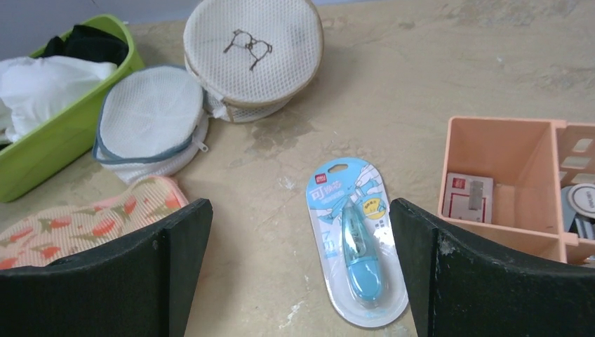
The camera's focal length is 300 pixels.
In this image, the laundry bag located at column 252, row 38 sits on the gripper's left.
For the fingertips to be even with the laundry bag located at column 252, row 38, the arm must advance 26.3 centimetres.
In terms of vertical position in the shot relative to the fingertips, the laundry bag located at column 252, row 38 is further up.
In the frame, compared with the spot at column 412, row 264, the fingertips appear higher.
